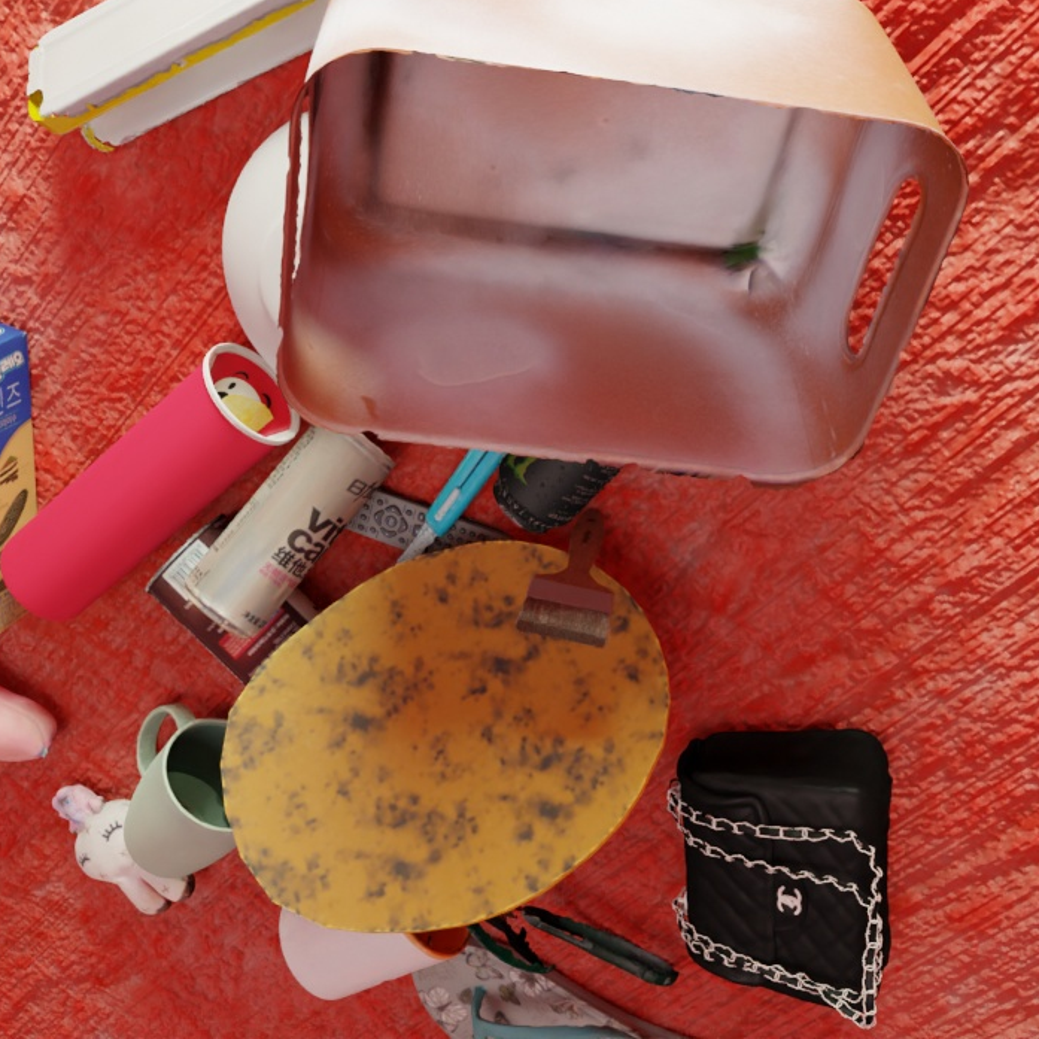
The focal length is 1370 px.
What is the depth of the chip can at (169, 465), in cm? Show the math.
Edges: (22, 606), (272, 368)
Real size across the view: about 21.4 cm
Size in the image = sqrt((272 - 22)^2 + (606 - 368)^2) = 345 px
Depth = focal length * real size / size in the image = 1370 * 21.4 / 345 = 85.0 cm
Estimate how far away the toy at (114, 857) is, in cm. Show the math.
Edges: (64, 786), (166, 910)
Real size across the view: about 11.7 cm
Size in the image = sqrt((166 - 64)^2 + (910 - 786)^2) = 161 px
Depth = focal length * real size / size in the image = 1370 * 11.7 / 161 = 99.6 cm
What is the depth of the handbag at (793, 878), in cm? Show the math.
Edges: (862, 730), (862, 1028)
Real size across the view: about 16.9 cm
Size in the image = 1028 - 730 = 298 px
Depth = focal length * real size / size in the image = 1370 * 16.9 / 298 = 77.7 cm
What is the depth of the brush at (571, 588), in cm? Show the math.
Edges: (587, 510), (587, 644)
Real size across the view: about 7.1 cm
Size in the image = 644 - 510 = 134 px
Depth = focal length * real size / size in the image = 1370 * 7.1 / 134 = 72.6 cm
